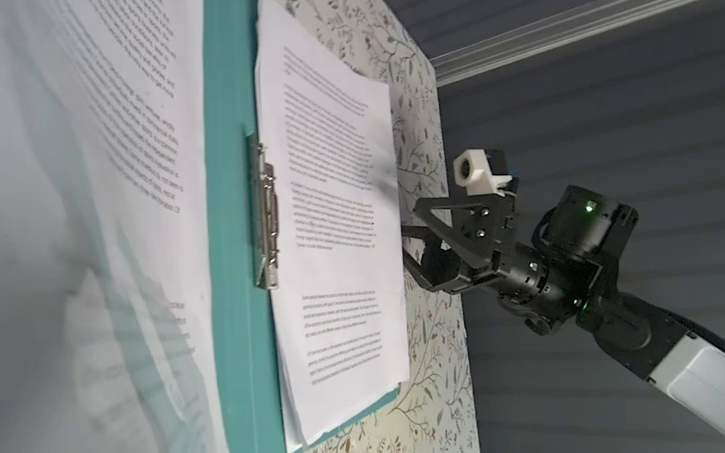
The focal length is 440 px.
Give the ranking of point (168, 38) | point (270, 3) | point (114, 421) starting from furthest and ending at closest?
point (270, 3) > point (168, 38) > point (114, 421)

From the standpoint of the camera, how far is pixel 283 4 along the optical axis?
36.8 centimetres

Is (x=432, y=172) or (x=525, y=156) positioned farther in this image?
(x=525, y=156)

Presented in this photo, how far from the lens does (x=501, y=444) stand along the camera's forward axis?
800mm

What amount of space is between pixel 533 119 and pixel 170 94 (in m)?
0.723

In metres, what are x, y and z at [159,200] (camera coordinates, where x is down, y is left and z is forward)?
(-0.012, 0.104, 0.216)

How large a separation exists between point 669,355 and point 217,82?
43.4 centimetres

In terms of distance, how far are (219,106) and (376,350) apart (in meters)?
0.258

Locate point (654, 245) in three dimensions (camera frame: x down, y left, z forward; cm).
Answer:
(3.0, -44.5, 73.7)

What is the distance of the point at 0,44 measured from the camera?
0.157 meters

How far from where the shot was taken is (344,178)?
0.412 metres

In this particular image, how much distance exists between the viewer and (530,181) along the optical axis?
821mm

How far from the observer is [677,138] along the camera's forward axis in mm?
739

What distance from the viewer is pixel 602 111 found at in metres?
0.784

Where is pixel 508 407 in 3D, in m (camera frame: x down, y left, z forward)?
(0.302, -0.253, 0.800)

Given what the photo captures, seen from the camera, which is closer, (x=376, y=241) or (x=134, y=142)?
(x=134, y=142)

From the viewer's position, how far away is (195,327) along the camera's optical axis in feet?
0.738

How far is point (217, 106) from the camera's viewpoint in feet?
0.879

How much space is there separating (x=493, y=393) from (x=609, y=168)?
405mm

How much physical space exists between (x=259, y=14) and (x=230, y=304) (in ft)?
0.672

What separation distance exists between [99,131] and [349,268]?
0.801 feet

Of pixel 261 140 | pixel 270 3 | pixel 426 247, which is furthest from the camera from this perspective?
pixel 426 247
